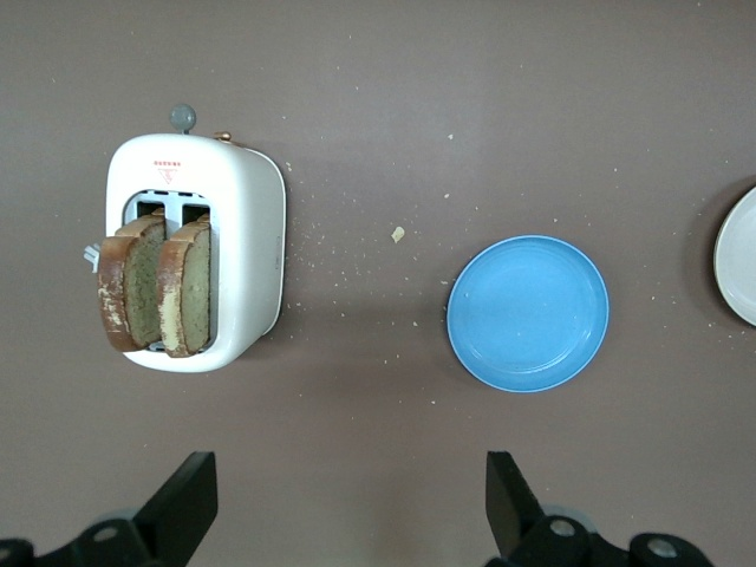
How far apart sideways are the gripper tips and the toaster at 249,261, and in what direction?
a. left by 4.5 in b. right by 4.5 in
a
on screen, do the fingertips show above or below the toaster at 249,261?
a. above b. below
b
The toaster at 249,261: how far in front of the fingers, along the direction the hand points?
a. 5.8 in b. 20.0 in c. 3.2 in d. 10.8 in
d
